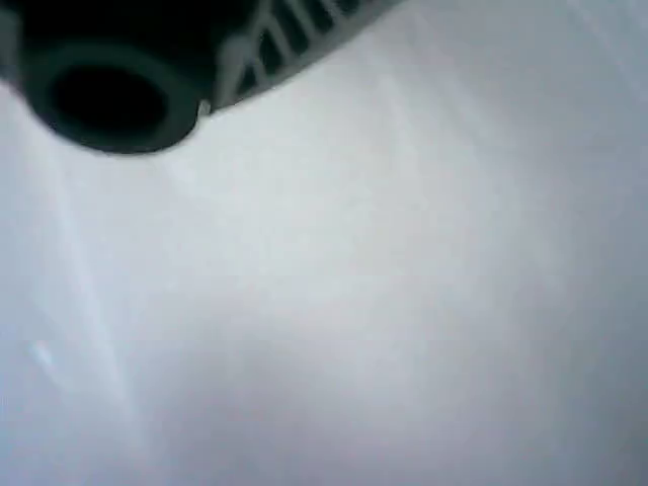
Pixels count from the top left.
| distance from camera to the spot at (332,218) (mm) | 188 |
| the spot at (392,163) depth value (mm) | 175 |
| the spot at (285,170) camera distance (mm) | 179 |
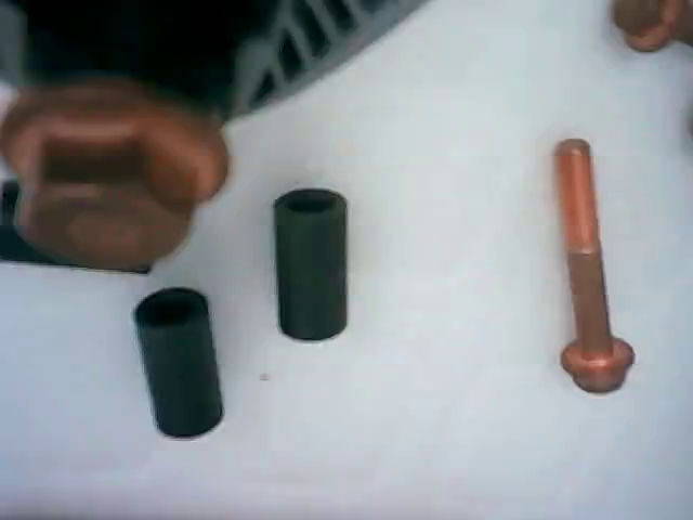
| distance from camera to the spot at (582,401) (mm) | 205 |
